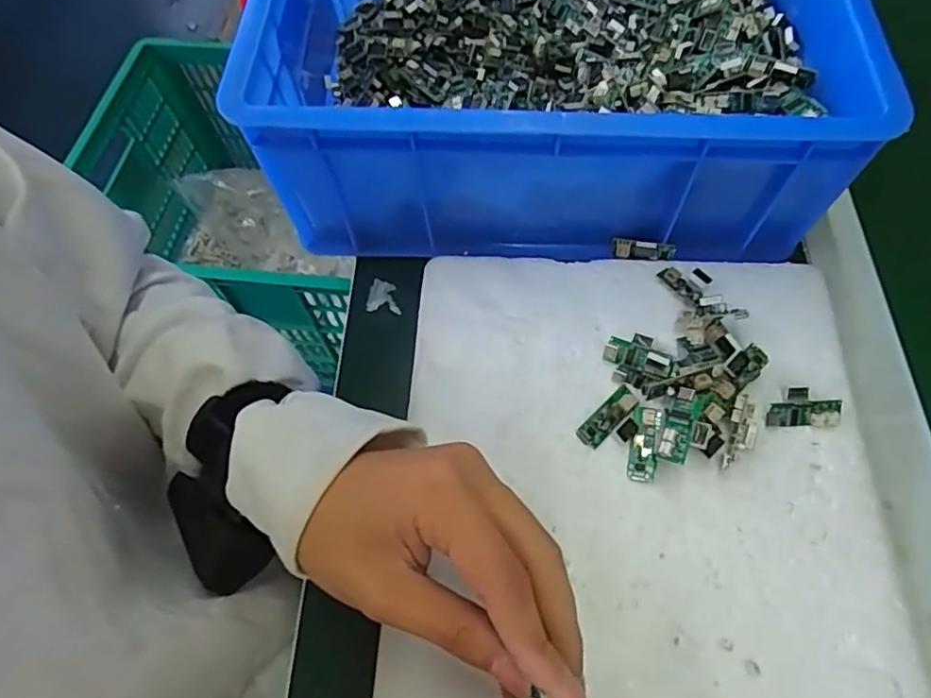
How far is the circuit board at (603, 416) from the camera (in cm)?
32.8
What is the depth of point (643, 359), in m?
0.34
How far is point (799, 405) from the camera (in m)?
0.32
